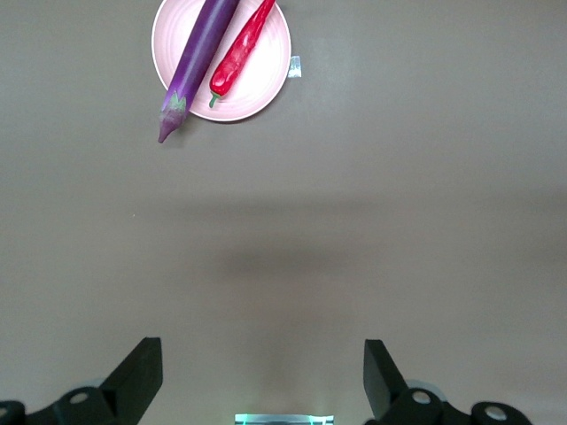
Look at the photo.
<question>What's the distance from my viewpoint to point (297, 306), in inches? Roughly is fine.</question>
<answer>24 in</answer>
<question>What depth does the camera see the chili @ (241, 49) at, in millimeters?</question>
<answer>485 mm</answer>
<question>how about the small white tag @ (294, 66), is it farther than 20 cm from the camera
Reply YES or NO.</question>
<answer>YES</answer>
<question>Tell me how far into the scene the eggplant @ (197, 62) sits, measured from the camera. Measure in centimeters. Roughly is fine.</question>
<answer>47 cm</answer>
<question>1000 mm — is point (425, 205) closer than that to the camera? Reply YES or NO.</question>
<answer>YES</answer>
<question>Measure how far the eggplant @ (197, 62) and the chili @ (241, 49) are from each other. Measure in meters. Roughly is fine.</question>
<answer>0.07 m</answer>
